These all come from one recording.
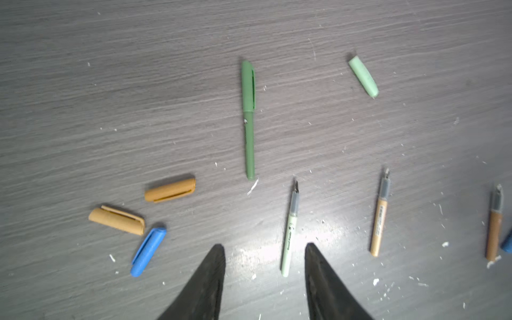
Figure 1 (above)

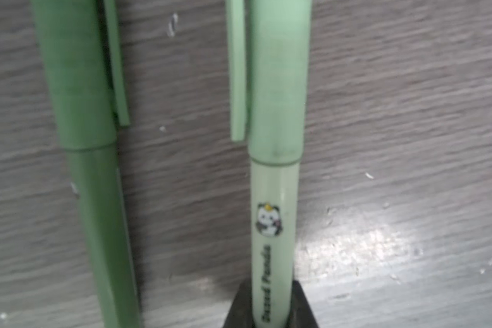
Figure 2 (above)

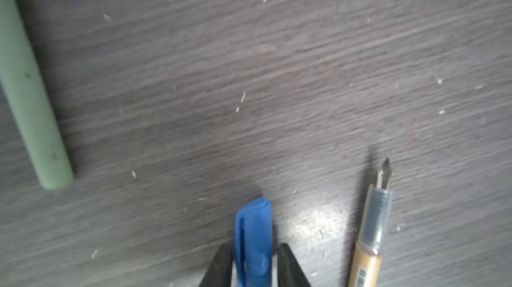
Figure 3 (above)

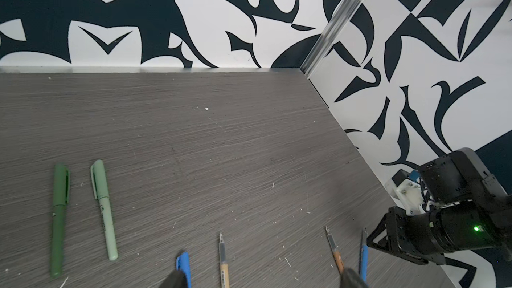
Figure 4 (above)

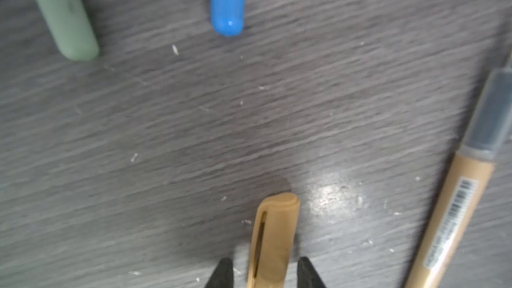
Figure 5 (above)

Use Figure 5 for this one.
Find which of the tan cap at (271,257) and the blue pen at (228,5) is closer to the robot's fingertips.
the tan cap
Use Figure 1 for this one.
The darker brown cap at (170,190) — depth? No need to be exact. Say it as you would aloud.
twenty-one centimetres
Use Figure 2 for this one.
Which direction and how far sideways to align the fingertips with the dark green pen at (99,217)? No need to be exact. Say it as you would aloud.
left five centimetres
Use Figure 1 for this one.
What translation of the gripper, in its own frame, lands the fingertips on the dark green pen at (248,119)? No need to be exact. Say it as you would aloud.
left two centimetres / up two centimetres / forward sixteen centimetres
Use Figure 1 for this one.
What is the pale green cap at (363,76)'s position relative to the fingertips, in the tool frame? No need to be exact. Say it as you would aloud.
right fourteen centimetres / up six centimetres / forward twenty centimetres
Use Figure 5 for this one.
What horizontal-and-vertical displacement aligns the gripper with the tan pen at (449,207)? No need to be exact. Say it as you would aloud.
right eight centimetres / up three centimetres
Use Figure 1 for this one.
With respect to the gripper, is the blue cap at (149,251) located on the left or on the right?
left
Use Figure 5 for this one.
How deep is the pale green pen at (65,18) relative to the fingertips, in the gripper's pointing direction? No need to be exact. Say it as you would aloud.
one centimetre
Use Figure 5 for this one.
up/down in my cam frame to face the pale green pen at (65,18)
up
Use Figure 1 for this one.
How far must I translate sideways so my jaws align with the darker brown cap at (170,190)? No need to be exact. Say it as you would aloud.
left eleven centimetres
